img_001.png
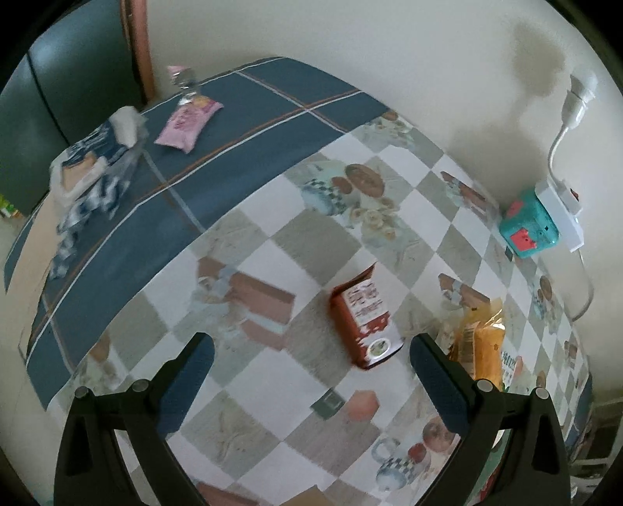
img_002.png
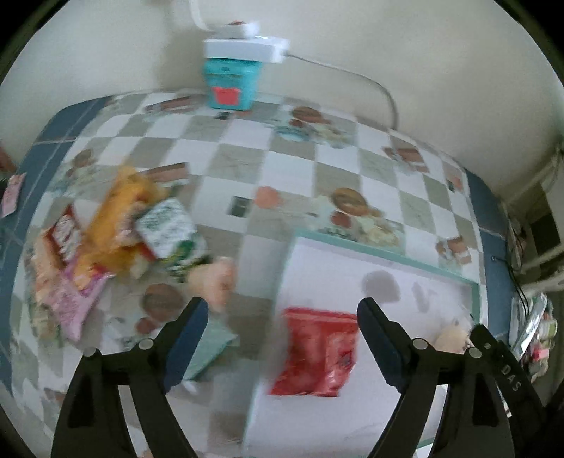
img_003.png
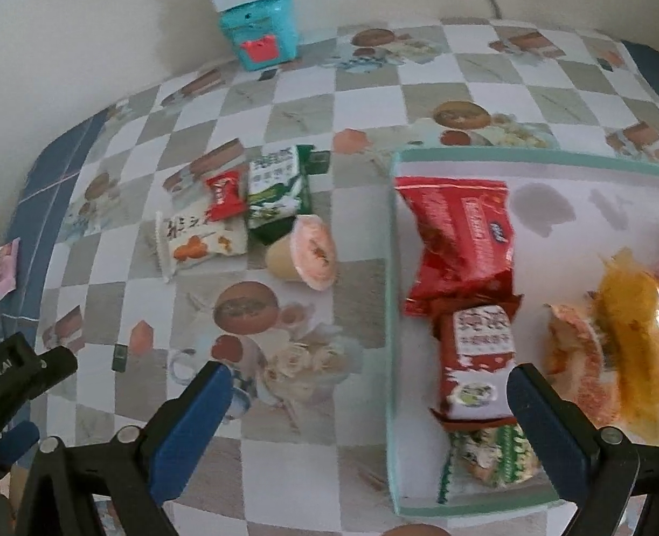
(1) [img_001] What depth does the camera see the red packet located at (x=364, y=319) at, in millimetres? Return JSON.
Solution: {"result_mm": 182}
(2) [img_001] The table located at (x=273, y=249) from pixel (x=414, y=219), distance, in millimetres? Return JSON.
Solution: {"result_mm": 164}
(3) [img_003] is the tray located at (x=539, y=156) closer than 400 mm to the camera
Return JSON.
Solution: {"result": true}
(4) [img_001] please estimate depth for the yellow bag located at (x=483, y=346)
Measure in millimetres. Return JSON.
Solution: {"result_mm": 151}
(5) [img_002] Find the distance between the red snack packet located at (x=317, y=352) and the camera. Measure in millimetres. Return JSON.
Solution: {"result_mm": 154}
